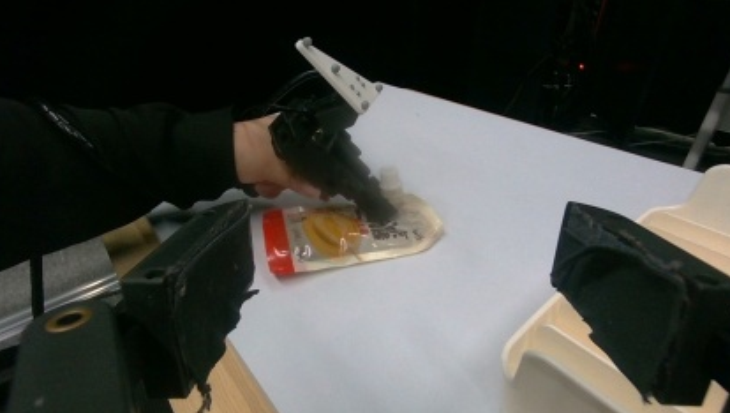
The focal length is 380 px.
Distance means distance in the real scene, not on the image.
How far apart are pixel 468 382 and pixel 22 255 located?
343mm

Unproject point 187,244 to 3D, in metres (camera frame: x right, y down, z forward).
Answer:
(-0.033, 0.007, 0.072)

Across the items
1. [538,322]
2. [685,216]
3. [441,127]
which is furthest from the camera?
[441,127]

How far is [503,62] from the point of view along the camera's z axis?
1.553 meters

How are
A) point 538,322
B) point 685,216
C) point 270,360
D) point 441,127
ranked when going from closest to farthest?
1. point 538,322
2. point 270,360
3. point 685,216
4. point 441,127

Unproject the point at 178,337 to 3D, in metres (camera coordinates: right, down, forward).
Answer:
(-0.031, 0.022, 0.064)

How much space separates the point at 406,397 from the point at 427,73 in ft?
5.526

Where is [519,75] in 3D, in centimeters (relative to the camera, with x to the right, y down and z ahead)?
(63.6, -54.1, 157.0)

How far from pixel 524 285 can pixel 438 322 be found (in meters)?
0.081

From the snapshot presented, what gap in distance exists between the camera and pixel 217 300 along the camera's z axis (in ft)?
0.250

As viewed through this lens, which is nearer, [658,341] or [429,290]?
[658,341]

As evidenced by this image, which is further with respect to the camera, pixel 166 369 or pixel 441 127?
pixel 441 127

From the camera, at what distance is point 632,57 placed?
1.858m

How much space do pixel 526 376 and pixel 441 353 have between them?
0.096 m

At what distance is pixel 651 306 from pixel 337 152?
1.004ft

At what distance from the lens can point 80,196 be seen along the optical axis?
0.309 meters

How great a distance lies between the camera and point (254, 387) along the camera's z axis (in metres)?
0.245

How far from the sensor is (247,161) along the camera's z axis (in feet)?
1.098

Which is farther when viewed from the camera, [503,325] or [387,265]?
[387,265]

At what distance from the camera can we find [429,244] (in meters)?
0.350

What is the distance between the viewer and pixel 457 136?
55.0 cm

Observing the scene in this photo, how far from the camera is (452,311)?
0.288 m

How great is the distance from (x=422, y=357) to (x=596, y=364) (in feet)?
0.350
